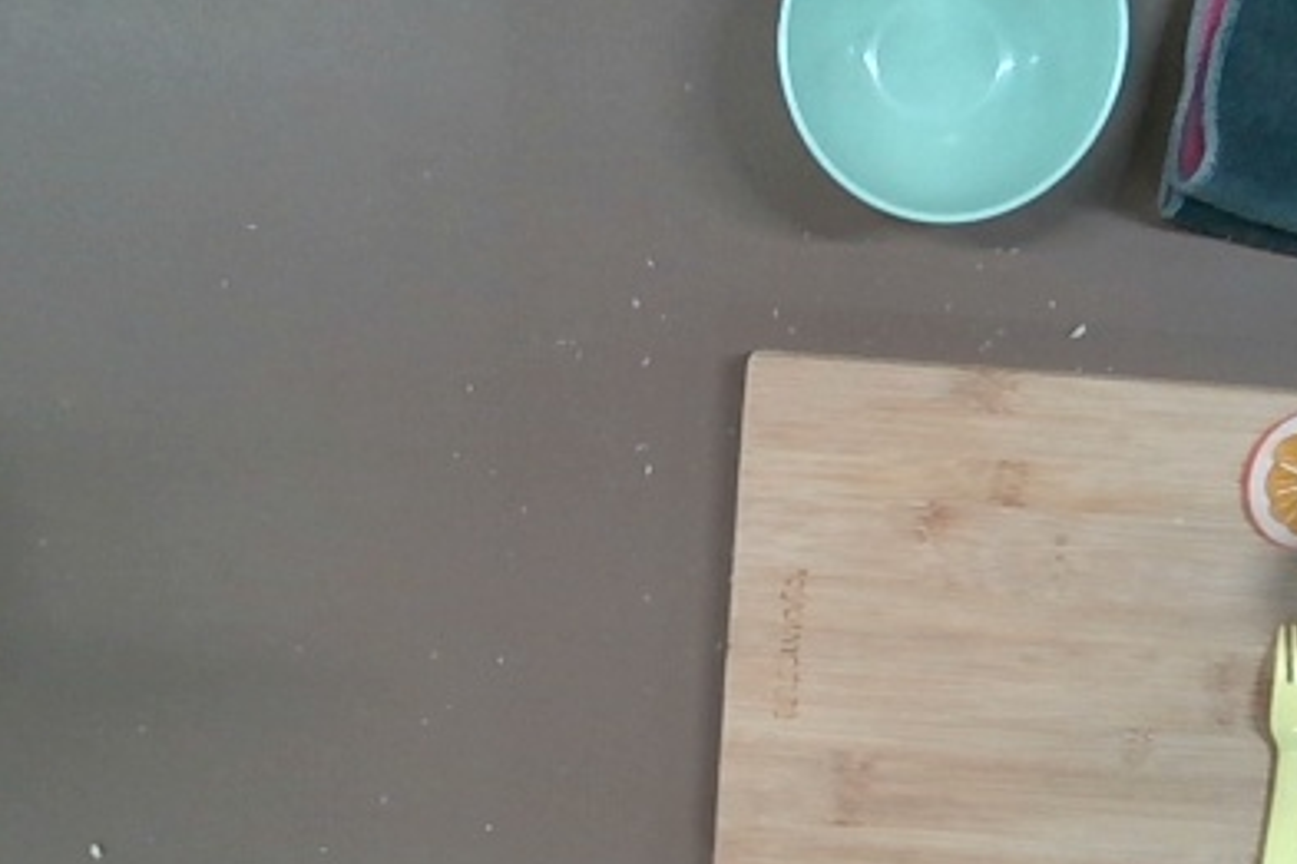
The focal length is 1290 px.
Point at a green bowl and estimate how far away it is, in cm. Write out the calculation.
Location: (954, 1)
Edge pixels: (779, 34), (1126, 34)
Span in the image = 1126 - 779 = 347 px
Real span: about 11.8 cm
Depth = focal length * real span / span in the image = 1290 * 11.8 / 347 = 43.9 cm
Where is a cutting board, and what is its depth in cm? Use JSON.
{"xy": [1014, 597], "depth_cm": 53.4}
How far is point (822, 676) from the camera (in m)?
0.547
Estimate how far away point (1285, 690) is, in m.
0.532
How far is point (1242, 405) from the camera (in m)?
0.508
